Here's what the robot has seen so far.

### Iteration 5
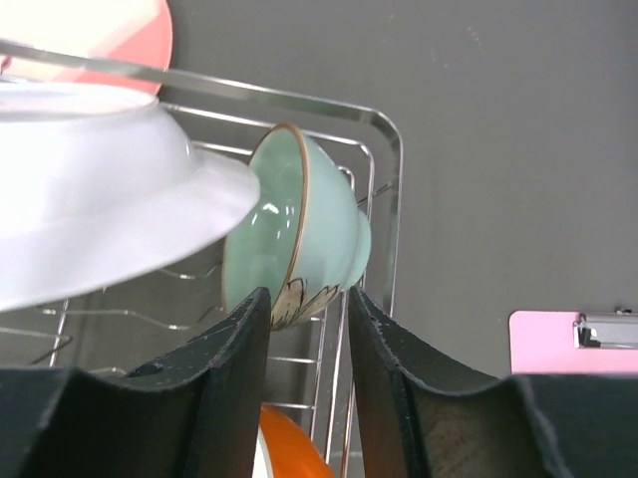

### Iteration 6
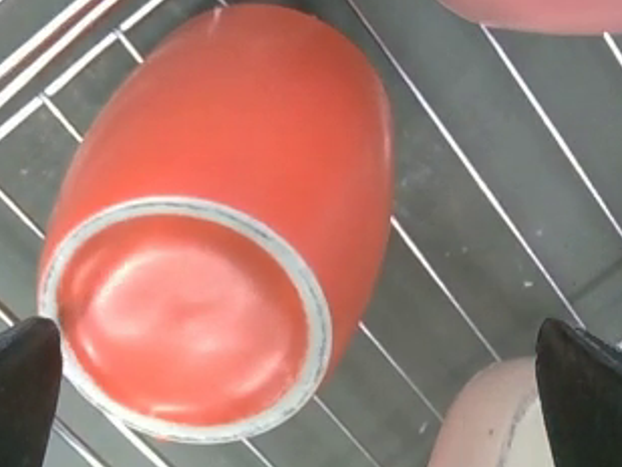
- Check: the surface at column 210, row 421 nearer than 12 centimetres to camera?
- no
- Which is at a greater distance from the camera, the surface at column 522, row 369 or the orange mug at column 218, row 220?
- the surface at column 522, row 369
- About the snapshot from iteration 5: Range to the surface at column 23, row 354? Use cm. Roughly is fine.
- 26 centimetres
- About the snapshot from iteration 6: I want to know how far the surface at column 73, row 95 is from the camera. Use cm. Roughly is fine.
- 26 centimetres
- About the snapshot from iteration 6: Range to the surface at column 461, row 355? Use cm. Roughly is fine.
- 31 centimetres
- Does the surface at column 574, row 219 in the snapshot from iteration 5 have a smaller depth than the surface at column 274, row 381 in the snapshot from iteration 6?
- no
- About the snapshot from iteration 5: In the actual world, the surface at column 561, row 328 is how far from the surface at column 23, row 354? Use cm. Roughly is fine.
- 41 centimetres
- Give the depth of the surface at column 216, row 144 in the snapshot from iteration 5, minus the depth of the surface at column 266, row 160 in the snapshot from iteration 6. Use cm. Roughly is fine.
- 16 centimetres
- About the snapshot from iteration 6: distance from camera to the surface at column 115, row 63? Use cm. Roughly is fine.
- 26 centimetres
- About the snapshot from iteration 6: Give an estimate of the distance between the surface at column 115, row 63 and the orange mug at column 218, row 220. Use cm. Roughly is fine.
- 14 centimetres
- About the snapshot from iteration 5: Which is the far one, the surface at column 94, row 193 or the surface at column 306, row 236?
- the surface at column 306, row 236
